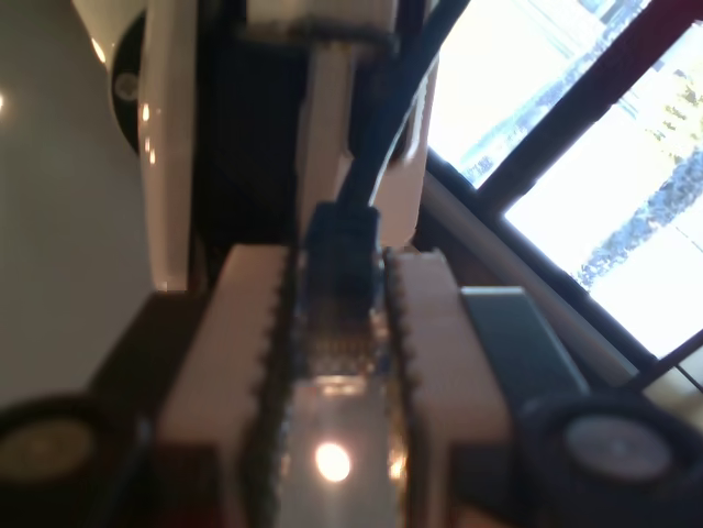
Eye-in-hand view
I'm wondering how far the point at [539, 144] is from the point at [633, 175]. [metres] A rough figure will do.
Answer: 0.4
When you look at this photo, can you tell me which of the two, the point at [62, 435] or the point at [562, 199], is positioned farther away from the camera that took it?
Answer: point at [562, 199]
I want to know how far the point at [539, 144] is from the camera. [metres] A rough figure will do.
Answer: 3.2
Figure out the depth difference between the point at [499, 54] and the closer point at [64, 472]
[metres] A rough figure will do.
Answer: 3.2
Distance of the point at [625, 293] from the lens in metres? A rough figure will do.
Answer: 3.0
